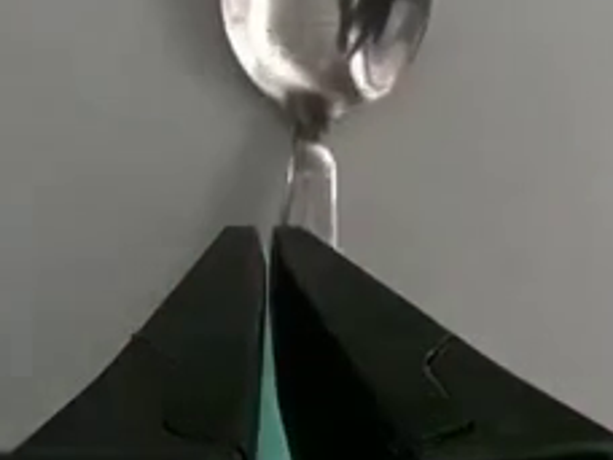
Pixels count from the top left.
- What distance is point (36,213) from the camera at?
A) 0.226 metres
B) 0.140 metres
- B
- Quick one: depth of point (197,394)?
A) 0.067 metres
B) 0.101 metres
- A
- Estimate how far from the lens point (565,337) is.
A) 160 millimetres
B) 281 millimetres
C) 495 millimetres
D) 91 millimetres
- A
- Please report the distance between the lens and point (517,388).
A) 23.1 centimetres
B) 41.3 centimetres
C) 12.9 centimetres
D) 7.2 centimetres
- D
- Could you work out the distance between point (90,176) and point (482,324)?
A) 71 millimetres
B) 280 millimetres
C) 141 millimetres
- A
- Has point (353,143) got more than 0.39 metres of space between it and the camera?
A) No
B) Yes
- A
